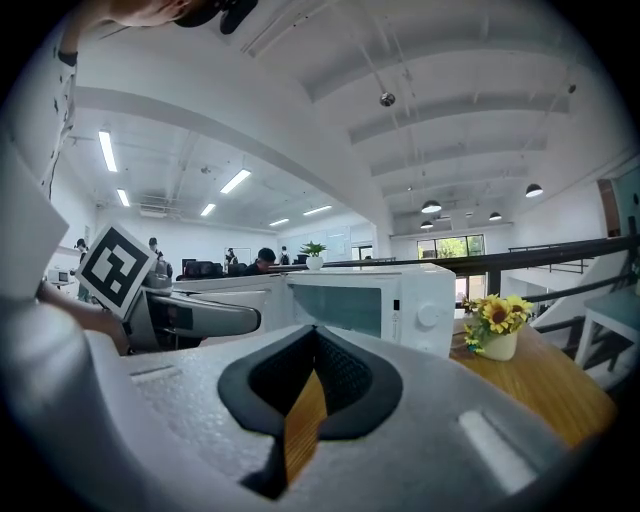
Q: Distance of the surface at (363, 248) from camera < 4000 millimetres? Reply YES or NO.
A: NO
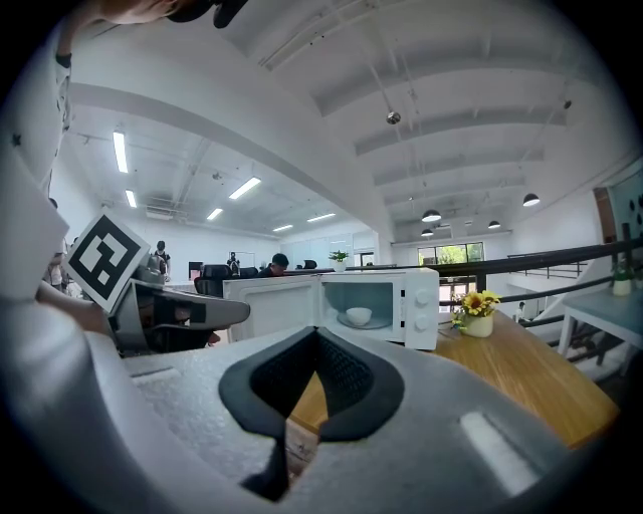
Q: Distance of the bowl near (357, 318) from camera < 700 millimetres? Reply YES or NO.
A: YES
